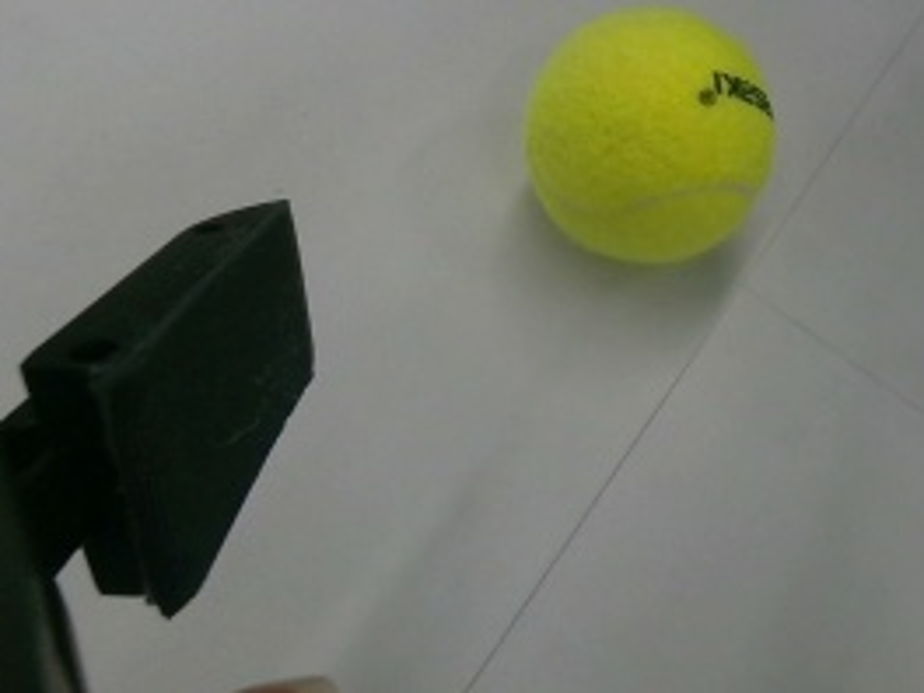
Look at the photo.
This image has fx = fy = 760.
Query: Is the ball's width bigger than 10cm? Answer in JSON.
Result: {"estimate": false}
